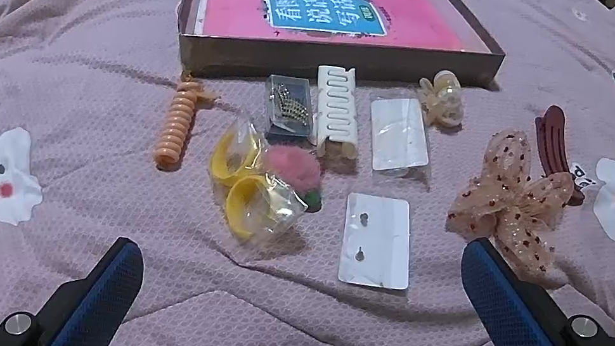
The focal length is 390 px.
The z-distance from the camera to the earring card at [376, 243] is 22.0 cm.
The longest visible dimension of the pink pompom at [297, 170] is 4.3 cm.
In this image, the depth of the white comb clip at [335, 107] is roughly 26.7 cm.
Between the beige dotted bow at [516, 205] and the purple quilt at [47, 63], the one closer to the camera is the beige dotted bow.
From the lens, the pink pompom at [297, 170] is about 23.3 cm away.
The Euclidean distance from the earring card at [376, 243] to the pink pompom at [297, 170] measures 6.4 cm.
